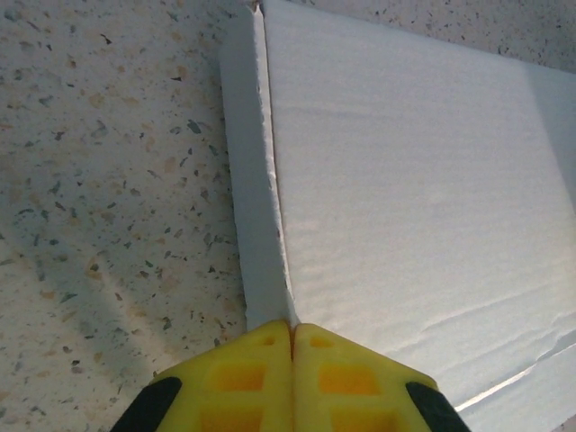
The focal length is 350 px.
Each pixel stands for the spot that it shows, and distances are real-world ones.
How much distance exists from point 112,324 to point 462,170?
15.2 cm

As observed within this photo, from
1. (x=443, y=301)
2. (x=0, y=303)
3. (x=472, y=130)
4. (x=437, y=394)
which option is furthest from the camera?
(x=472, y=130)

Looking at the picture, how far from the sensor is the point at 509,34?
213 mm

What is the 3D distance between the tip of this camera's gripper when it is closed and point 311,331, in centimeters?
1.2

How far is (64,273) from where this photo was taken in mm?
91

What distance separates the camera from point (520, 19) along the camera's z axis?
22.2cm

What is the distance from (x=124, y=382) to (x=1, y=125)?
0.075m

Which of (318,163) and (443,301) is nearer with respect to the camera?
(318,163)

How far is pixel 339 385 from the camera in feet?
0.234

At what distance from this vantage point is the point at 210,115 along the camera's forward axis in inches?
4.52

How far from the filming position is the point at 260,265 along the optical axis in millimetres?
107

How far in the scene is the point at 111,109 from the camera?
0.330ft

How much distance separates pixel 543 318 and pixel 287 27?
0.202 meters

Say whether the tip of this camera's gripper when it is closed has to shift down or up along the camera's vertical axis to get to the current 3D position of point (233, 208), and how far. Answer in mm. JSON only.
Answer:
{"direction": "up", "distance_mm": 37}

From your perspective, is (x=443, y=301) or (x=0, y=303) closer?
(x=0, y=303)

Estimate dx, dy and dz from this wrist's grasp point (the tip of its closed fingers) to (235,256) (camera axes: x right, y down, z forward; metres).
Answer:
(-0.018, -0.021, 0.022)

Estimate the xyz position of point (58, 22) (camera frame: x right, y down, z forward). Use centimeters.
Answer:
(-6.4, -5.3, 9.6)

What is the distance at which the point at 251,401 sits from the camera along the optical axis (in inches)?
2.28

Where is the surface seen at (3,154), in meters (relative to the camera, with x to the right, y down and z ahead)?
(-0.072, -0.015, 0.087)

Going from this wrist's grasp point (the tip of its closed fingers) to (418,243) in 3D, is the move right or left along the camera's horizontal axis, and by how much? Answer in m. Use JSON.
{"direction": "right", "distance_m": 0.050}

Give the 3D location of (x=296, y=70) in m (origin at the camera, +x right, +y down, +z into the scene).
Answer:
(0.003, -0.049, 0.118)

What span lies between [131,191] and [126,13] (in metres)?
0.054

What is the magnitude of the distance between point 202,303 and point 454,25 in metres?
0.191

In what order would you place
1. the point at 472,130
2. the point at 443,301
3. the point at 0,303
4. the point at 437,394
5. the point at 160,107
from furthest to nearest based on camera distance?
the point at 472,130 → the point at 443,301 → the point at 160,107 → the point at 0,303 → the point at 437,394

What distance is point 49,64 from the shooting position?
94 mm

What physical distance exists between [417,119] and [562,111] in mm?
158

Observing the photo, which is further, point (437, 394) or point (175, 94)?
point (175, 94)
